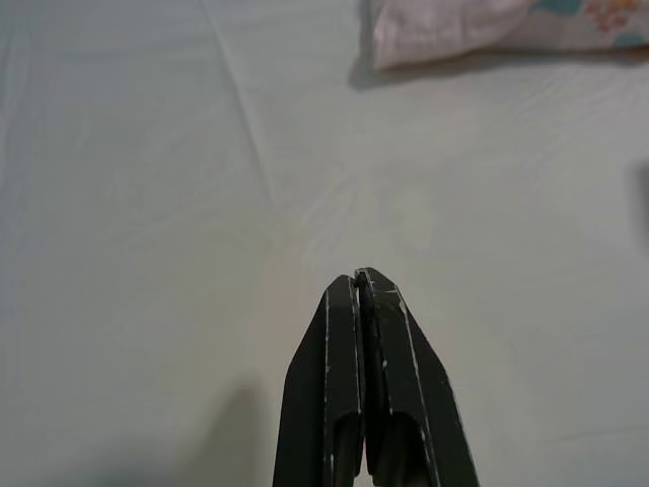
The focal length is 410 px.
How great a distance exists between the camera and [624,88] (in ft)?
0.985

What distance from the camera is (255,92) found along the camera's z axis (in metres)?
0.389

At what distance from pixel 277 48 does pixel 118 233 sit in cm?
25.4

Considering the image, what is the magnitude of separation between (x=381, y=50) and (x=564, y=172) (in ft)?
0.534

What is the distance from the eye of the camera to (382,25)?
0.320 m

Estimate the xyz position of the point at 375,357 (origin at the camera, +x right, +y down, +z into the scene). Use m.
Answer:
(0.009, 0.020, 0.073)

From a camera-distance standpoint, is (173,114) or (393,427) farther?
(173,114)

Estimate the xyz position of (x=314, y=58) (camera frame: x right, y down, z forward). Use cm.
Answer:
(-1.2, -18.1, 40.4)

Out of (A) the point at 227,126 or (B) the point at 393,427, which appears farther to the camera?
(A) the point at 227,126

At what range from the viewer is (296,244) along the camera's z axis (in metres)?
0.274

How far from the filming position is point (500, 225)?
0.254m

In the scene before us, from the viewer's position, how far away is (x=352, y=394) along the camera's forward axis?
6.7 centimetres

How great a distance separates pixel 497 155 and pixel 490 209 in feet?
0.159

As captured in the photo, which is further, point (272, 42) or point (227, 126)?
point (272, 42)

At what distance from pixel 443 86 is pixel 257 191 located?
17.3 centimetres

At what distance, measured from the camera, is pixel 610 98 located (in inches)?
11.72

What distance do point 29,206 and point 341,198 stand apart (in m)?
0.267

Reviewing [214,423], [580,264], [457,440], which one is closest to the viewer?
[457,440]

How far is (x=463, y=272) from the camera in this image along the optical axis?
0.240 m

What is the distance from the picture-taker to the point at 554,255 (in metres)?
0.237

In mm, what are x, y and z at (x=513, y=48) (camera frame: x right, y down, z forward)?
(149, -156, 329)

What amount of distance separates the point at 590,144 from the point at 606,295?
0.378 ft

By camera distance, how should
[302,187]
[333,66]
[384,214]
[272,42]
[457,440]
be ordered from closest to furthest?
[457,440]
[384,214]
[302,187]
[333,66]
[272,42]
